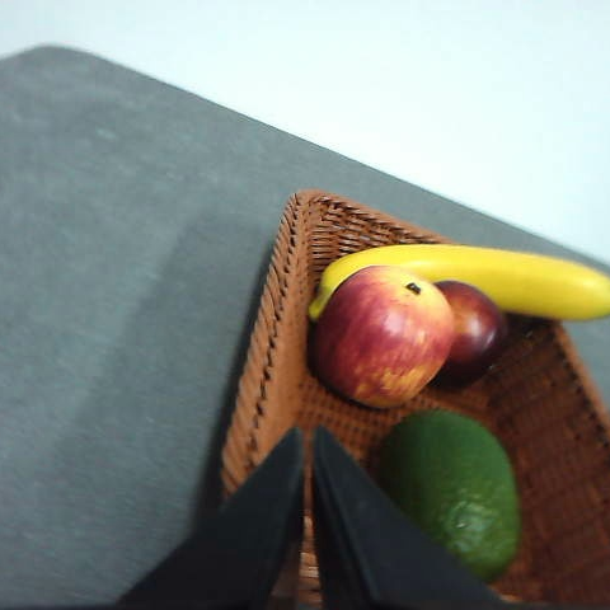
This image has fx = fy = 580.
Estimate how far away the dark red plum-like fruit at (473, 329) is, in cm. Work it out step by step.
Physical size ≈ 5.5 cm
Opposite edges: (470, 286), (477, 376)
Size in the image = √((477 − 470)² + (376 − 286)²) = 90 px
Distance = focal length × physical size ÷ size in the image = 580 × 5.5 ÷ 90 = 35.4 cm
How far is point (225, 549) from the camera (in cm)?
7.7
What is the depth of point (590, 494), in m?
0.28
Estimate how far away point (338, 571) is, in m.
0.09
